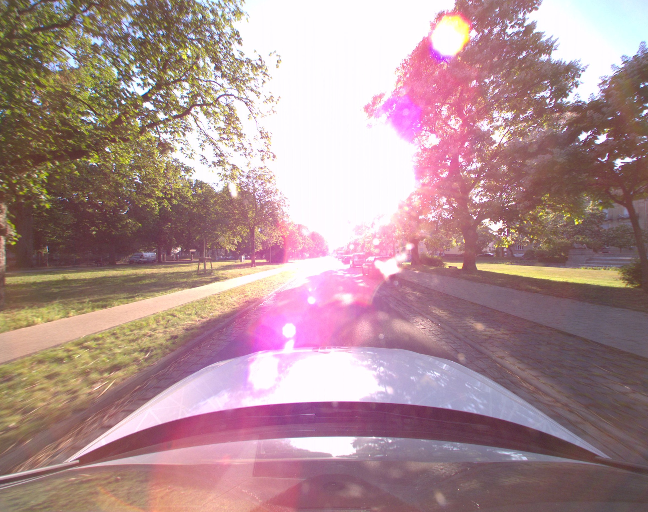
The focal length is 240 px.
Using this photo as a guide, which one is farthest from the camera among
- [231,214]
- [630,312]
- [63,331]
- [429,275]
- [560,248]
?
[560,248]

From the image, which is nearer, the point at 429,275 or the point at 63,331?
the point at 63,331

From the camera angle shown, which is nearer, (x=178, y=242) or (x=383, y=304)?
(x=383, y=304)

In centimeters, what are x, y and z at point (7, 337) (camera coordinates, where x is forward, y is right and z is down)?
(417, -553, 141)

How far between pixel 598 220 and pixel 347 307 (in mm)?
76428

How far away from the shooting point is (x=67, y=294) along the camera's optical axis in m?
8.31

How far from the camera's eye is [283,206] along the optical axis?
85.4 ft

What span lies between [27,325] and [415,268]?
21208 millimetres

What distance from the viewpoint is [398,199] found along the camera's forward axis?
634 inches

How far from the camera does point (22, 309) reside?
5928 millimetres

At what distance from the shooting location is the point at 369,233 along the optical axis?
49.9 m

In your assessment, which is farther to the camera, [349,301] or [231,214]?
[231,214]

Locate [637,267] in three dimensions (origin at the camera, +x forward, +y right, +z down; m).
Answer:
(8.11, 10.33, 0.42)

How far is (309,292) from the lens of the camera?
1036 centimetres

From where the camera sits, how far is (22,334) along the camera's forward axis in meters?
4.38

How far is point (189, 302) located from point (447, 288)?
9.70 metres

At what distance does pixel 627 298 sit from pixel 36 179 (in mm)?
16263

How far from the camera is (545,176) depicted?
7.62m

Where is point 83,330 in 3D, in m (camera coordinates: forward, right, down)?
(4.68, -4.73, 1.44)

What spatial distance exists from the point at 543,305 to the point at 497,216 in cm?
626

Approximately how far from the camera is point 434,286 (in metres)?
11.0

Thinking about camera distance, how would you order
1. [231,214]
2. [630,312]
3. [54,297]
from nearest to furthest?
[630,312] < [54,297] < [231,214]

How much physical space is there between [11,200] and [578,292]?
1581cm
